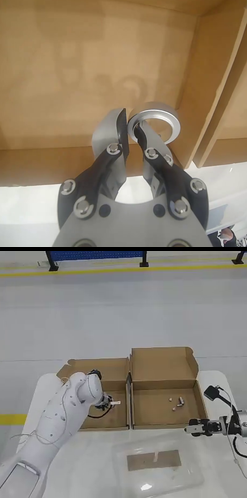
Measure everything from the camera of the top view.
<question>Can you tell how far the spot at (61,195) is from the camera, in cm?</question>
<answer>About 6.7 cm.</answer>
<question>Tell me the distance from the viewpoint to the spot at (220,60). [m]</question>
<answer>That's 0.124 m.</answer>
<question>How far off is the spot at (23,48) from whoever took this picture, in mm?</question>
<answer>Depth: 148 mm.</answer>
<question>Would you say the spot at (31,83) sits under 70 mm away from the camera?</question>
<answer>Nope</answer>
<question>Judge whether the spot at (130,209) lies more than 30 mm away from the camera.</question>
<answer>Yep</answer>
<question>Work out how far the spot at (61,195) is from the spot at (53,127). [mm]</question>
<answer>My estimate is 155 mm.</answer>
